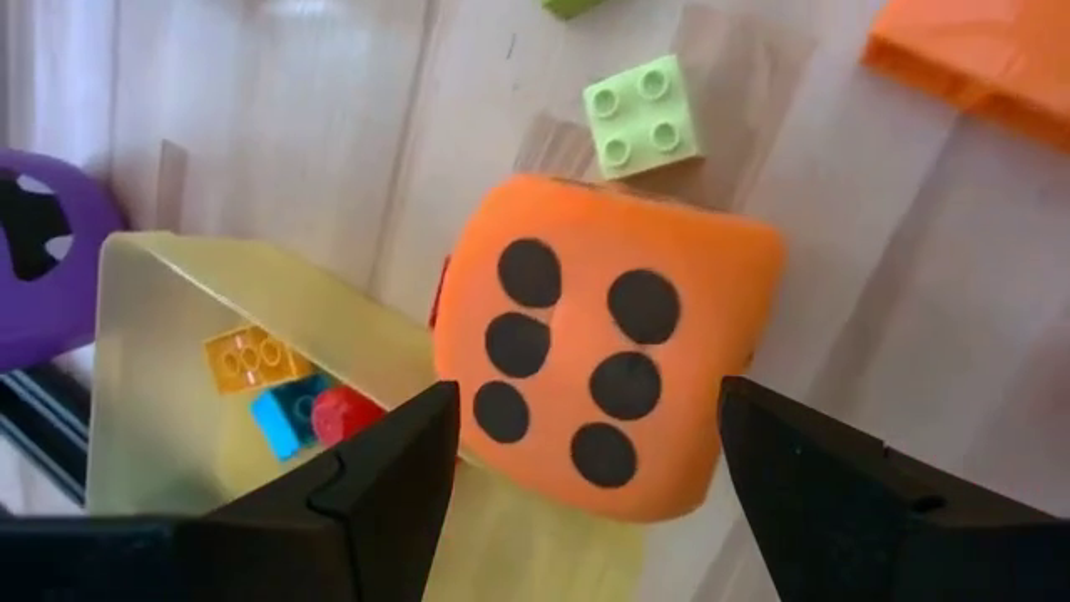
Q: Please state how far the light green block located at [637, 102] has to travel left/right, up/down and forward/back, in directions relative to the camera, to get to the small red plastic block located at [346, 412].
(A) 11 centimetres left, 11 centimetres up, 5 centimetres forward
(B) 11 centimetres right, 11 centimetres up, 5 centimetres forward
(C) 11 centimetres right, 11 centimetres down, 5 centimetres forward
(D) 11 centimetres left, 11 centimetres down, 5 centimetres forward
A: (D)
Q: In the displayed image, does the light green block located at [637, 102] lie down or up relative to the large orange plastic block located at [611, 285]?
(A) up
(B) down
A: (A)
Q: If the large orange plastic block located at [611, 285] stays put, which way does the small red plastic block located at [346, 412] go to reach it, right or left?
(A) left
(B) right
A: (B)
